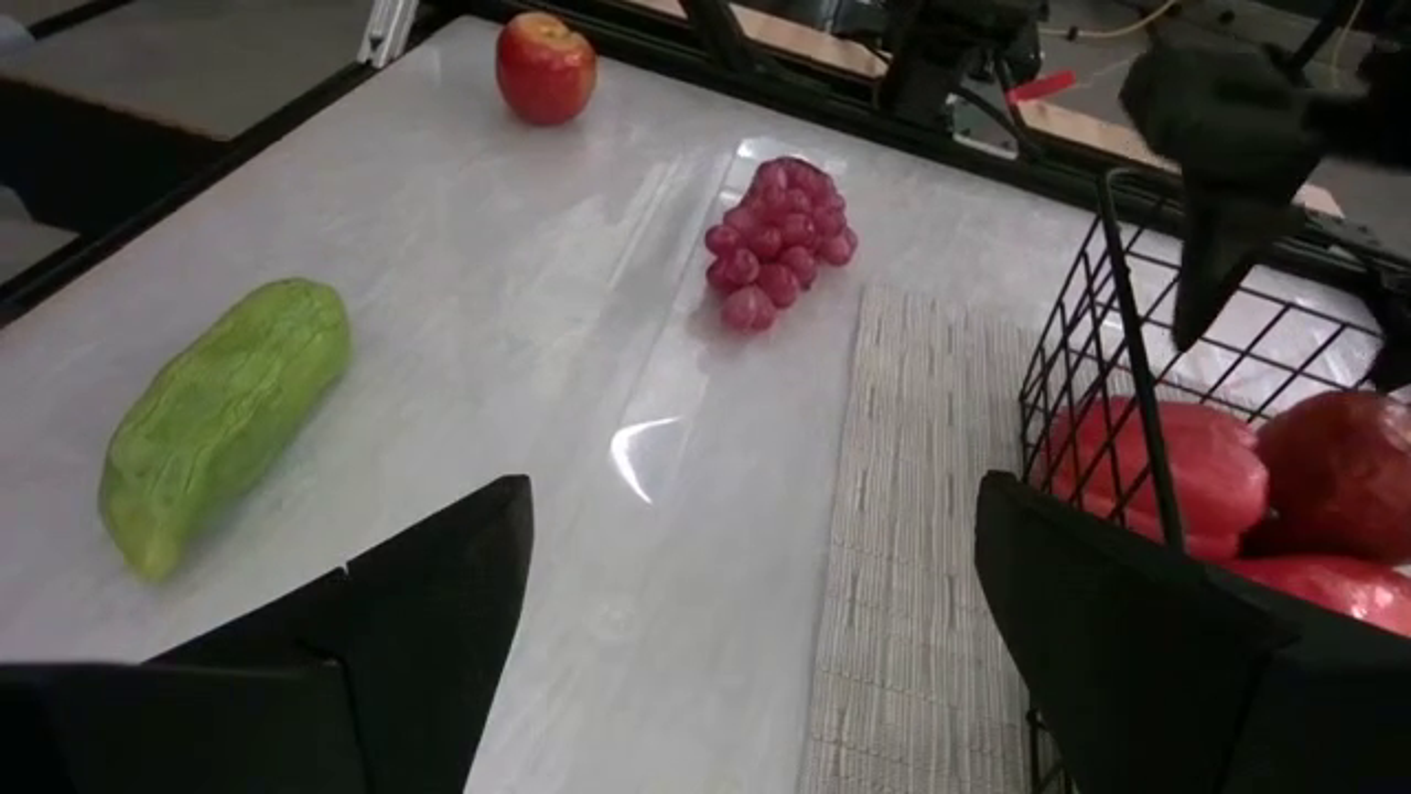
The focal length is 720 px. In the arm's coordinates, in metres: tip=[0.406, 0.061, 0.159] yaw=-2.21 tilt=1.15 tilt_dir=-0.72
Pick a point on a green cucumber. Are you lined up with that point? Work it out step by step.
Green cucumber: pixel (217, 415)
Spot straight below the gripper: below the image
Gap right in the image ≈ -0.160 m
Gap up in the image ≈ 0.104 m
Image right, in the arm's axes = (cos(yaw), sin(yaw)) = (cos(-2.21), sin(-2.21)) = (-0.597, -0.803)
Image up, in the arm's axes = (-sin(yaw), cos(yaw)) = (0.803, -0.597)
Move = gap right × image right + gap up × image up = -0.160 × (-0.597, -0.803) + 0.104 × (0.803, -0.597) = (0.179, 0.066) m
Target = tip + move = (0.406, 0.061) + (0.179, 0.066) = (0.585, 0.127) m
Distance to move = √(0.179² + 0.066²) = 0.191 m
Lined up (within 0.02 m)? 0.191 ≥ 0.02, so no
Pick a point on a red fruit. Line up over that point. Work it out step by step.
Red fruit: pixel (1334, 444)
Spot straight below the gripper: below the image
Gap right in the image ≈ 0.268 m
Gap up in the image ≈ 0.128 m
Image right, in the arm's axes = (cos(yaw), sin(yaw)) = (cos(-2.21), sin(-2.21)) = (-0.597, -0.803)
Image up, in the arm's axes = (-sin(yaw), cos(yaw)) = (0.803, -0.597)
Move = gap right × image right + gap up × image up = 0.268 × (-0.597, -0.803) + 0.128 × (0.803, -0.597) = (-0.057, -0.292) m
Target = tip + move = (0.406, 0.061) + (-0.057, -0.292) = (0.349, -0.231) m
Distance to move = √((-0.057)² + (-0.292)²) = 0.298 m
Lined up to begin with (within 0.02 m)? 0.298 ≥ 0.02, so no
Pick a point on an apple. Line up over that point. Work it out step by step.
Apple: pixel (545, 58)
Spot straight below the gripper: below the image
Gap right in the image ≈ -0.092 m
Gap up in the image ≈ 0.389 m
Image right, in the arm's axes = (cos(yaw), sin(yaw)) = (cos(-2.21), sin(-2.21)) = (-0.597, -0.803)
Image up, in the arm's axes = (-sin(yaw), cos(yaw)) = (0.803, -0.597)
Move = gap right × image right + gap up × image up = -0.092 × (-0.597, -0.803) + 0.389 × (0.803, -0.597) = (0.367, -0.158) m
Target = tip + move = (0.406, 0.061) + (0.367, -0.158) = (0.773, -0.097) m
Distance to move = √(0.367² + (-0.158)²) = 0.400 m
Lined up to begin with (within 0.02 m)? 0.400 ≥ 0.02, so no
